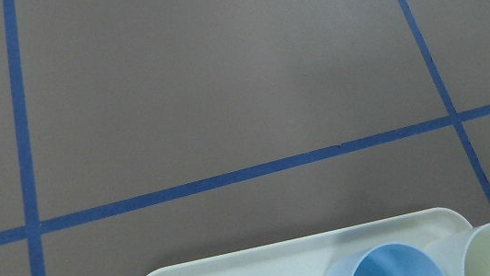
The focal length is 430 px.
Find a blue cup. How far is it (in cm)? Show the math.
Position in the image: (392, 268)
Edge pixels: (329, 269), (439, 269)
Size in pixels = 439 - 329 = 110 px
Actual size ≈ 8.4 cm
Distance from the camera = focal length * actual size / size in pixels = 430 * 8.4 / 110 = 32.8 cm
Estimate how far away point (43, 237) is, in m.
0.330
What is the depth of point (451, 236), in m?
0.341
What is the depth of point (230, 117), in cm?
39.5
